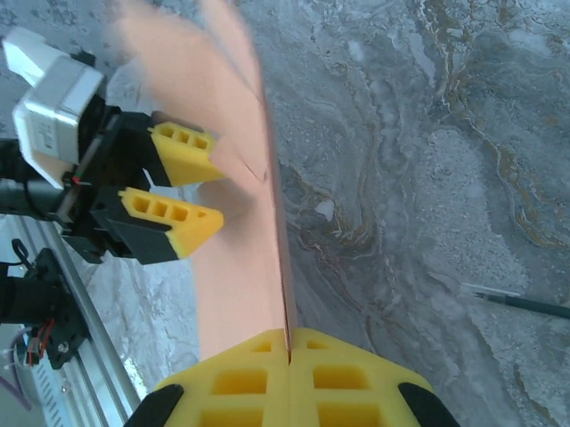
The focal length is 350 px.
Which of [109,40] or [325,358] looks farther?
[109,40]

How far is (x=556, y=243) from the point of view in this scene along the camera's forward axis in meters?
0.24

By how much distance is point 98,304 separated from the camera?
46.5cm

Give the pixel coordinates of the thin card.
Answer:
[240, 267]

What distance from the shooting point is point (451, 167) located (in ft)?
0.95

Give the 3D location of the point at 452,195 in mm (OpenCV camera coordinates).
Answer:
(136, -15, 282)

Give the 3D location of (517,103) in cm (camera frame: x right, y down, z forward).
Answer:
(18.6, -8.9, 27.7)

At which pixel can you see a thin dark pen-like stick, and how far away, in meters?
[521,304], 0.234 meters

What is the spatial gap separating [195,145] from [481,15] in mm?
284

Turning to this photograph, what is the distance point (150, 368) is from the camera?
387 millimetres

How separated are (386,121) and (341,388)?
0.981 feet

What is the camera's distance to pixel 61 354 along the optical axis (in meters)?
0.46

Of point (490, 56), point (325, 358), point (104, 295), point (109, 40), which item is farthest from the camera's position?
point (109, 40)

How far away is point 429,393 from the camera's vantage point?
0.197ft

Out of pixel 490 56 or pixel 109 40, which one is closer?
pixel 490 56

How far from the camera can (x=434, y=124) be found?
307mm

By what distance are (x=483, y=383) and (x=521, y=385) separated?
0.02m

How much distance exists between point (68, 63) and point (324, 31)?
0.999 feet

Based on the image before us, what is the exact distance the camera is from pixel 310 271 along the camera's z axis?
0.33 meters
